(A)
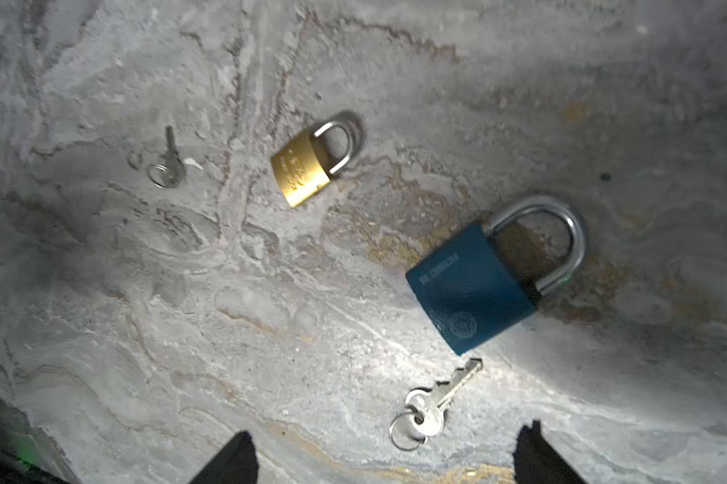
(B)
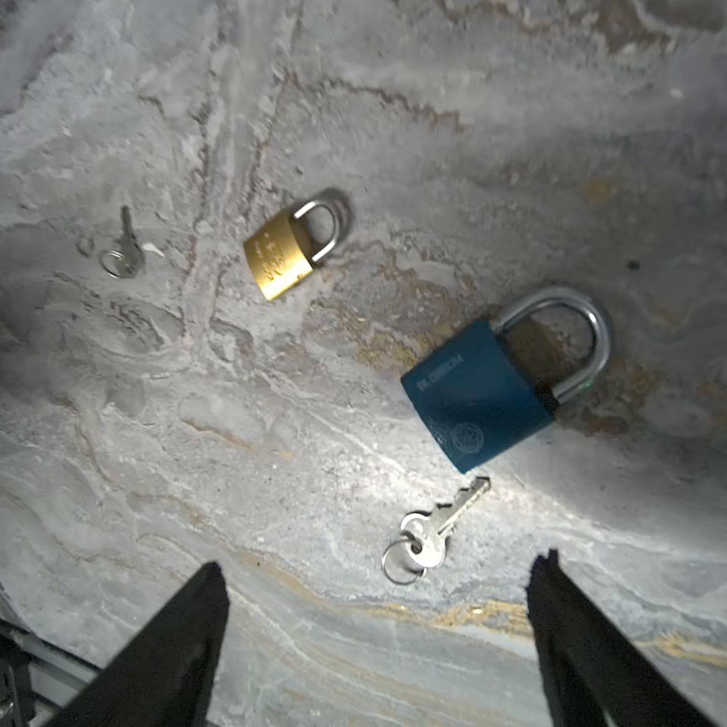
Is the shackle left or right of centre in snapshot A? right
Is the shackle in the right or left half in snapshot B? right
